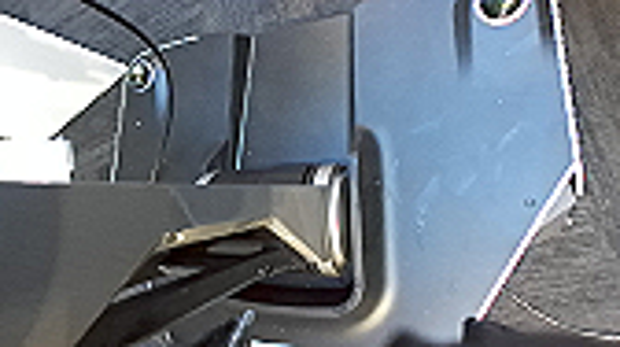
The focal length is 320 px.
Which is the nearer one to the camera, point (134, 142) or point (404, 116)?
point (404, 116)

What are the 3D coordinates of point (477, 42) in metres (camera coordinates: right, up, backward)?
(0.210, 0.159, -0.381)

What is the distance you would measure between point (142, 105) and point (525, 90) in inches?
22.22

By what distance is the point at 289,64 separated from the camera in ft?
1.560

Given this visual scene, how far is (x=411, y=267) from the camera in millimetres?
356

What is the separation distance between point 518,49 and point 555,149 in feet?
0.399

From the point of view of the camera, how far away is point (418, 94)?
0.393m

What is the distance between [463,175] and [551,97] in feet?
0.403

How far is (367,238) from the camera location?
0.378m

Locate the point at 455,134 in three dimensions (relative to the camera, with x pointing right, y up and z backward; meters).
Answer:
(0.177, 0.048, -0.369)

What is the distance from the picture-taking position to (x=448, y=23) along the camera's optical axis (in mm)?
398

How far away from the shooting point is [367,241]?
37.8 centimetres

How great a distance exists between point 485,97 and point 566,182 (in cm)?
12.1

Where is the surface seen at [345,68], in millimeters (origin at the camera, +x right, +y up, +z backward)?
(60, 147, -437)

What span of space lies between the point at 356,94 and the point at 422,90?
8.2 centimetres

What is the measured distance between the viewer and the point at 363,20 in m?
0.442

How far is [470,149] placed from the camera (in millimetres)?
360

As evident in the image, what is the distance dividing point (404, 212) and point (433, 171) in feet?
0.188

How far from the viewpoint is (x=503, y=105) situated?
358mm
